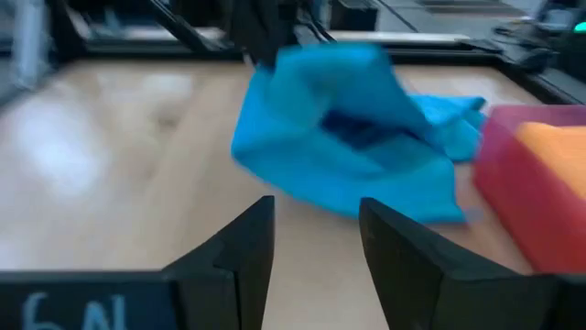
<question>Determine the axial distance between the fingertips and the yellow towel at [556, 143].</question>
<answer>10 cm</answer>
<question>what's the side-to-side gap from the fingers to the yellow towel</question>
<answer>17 cm right</answer>
